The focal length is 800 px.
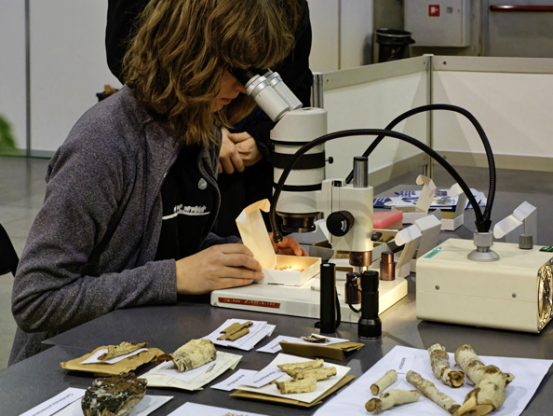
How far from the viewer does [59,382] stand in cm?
119

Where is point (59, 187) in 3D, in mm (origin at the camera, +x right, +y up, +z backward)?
(-390, 36, -1426)

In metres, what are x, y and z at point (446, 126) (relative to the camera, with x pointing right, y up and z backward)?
(0.86, 0.41, -4.02)

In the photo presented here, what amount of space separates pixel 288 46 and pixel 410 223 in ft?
2.57

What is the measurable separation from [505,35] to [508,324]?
6.52 metres

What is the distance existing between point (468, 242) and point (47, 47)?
18.5 feet

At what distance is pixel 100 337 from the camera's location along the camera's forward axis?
4.52ft

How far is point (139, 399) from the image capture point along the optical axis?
42.0 inches

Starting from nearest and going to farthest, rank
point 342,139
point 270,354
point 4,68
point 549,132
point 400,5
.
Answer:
1. point 270,354
2. point 342,139
3. point 549,132
4. point 4,68
5. point 400,5

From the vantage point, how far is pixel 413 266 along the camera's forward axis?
68.6 inches

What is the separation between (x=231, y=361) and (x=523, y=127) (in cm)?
308

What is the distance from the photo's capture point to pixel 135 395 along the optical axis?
3.47ft

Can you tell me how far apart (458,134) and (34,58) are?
398 cm

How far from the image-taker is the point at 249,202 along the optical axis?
7.79ft

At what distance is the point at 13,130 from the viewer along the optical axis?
665 cm

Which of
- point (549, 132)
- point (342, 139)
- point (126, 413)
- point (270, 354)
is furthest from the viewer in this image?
point (549, 132)

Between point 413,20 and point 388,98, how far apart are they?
3930 mm

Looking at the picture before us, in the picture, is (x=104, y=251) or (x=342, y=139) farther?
(x=342, y=139)

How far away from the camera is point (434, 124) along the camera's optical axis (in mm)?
4047

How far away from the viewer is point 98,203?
4.80 feet

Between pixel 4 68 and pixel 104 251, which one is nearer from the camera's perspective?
pixel 104 251

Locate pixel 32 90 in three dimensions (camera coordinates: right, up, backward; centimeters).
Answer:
(-203, 97, -662)

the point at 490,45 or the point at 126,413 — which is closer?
the point at 126,413
